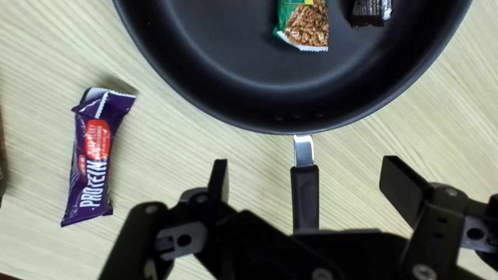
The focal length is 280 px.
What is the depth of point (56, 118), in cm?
26.7
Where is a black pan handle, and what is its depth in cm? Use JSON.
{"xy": [305, 198], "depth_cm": 25.6}
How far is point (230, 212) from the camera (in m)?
0.104
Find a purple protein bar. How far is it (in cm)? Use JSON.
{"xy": [95, 159], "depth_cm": 25.4}
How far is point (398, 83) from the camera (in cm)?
25.2
